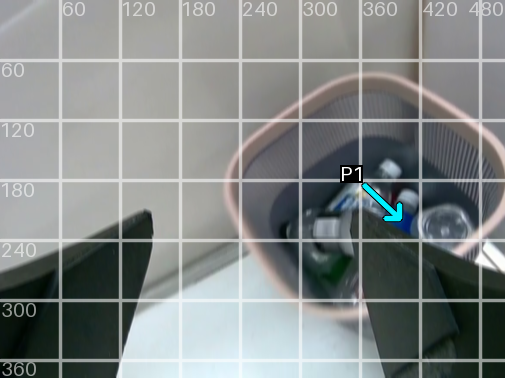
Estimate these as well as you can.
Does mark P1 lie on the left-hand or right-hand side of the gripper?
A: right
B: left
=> A
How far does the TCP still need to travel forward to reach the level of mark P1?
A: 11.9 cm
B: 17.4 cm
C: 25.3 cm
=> B
